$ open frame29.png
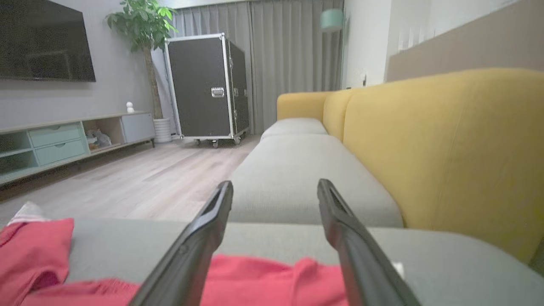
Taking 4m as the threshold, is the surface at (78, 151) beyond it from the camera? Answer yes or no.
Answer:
no
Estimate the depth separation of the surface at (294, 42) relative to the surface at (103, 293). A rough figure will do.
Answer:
That's about 2.9m.
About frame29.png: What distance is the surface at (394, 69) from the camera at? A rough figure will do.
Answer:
It's roughly 1.4m from the lens.
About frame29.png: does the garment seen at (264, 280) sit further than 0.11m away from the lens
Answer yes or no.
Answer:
yes
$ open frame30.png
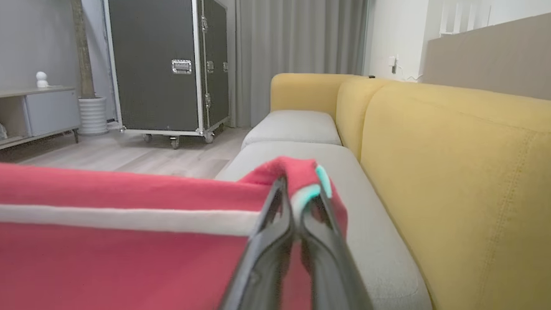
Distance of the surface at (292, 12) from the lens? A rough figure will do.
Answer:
Maybe 3.3m.
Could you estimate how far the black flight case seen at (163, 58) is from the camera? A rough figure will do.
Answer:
It's about 2.5m away.
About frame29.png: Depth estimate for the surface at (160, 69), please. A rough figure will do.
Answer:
3.3m from the camera.
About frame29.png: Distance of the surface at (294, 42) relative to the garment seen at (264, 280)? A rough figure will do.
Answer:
About 3.6m apart.
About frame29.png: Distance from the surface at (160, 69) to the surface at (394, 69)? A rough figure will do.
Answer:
About 3.3m apart.
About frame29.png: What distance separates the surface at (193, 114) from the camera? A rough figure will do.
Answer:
Depth: 2.6m.
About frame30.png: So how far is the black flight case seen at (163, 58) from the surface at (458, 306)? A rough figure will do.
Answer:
It's about 2.5m.
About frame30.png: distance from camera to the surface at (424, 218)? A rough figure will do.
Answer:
The surface at (424, 218) sits about 0.7m away.
